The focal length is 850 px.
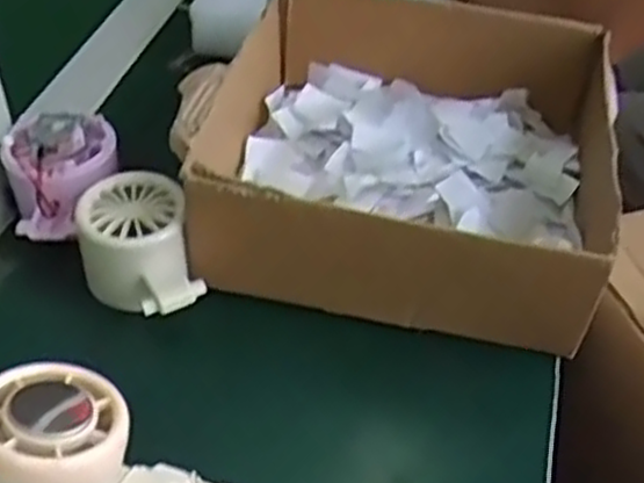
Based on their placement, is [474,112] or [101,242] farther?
[474,112]

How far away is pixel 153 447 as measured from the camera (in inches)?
18.10

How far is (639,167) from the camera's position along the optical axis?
2.632ft

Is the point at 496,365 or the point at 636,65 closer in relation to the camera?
the point at 496,365

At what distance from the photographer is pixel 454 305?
0.41 metres

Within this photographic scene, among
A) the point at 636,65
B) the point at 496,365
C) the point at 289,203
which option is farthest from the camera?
the point at 636,65

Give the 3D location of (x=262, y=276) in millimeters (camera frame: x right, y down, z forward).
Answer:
(-29, 18, 422)

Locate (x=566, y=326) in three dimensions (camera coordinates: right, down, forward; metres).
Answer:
(0.116, 0.041, 0.401)

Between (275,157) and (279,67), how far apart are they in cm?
9.3

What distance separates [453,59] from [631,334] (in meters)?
0.22

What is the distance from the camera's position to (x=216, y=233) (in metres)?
0.41

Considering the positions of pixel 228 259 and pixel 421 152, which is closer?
pixel 228 259

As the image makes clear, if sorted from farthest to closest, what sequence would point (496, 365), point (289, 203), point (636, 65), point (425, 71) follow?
point (636, 65)
point (425, 71)
point (496, 365)
point (289, 203)

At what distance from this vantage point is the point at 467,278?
0.39 metres

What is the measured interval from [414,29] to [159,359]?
0.27 metres

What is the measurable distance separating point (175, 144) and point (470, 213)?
15.6cm

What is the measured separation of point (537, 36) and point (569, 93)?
4.2 centimetres

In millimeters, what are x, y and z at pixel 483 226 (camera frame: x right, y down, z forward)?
(85, -8, 450)

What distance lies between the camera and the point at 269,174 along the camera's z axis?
474mm

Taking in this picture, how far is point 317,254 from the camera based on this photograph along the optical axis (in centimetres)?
40.5

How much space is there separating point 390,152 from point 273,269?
0.11 meters

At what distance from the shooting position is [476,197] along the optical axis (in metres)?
0.46

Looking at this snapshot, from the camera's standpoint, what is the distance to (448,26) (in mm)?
540
